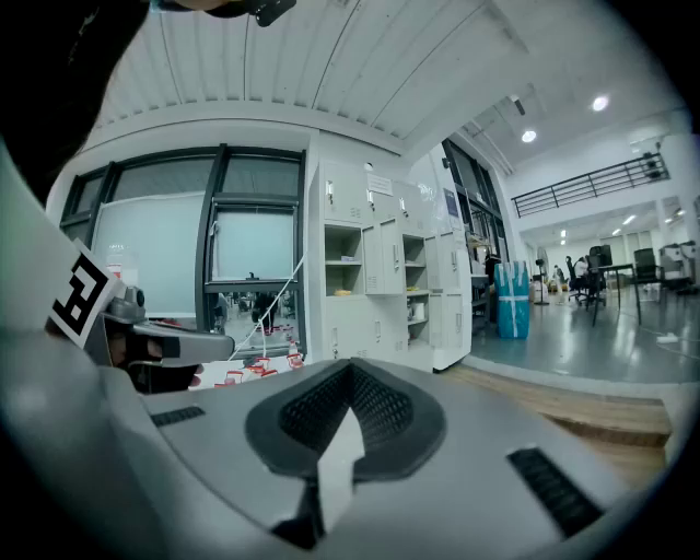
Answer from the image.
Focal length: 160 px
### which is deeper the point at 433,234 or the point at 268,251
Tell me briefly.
The point at 268,251 is deeper.

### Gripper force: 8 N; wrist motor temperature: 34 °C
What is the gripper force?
The gripper force is 8 N.

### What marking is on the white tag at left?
It has a blocky black-and-white pattern, like a fiducial marker.

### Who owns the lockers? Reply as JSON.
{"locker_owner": null, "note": "can't tell from the photo"}

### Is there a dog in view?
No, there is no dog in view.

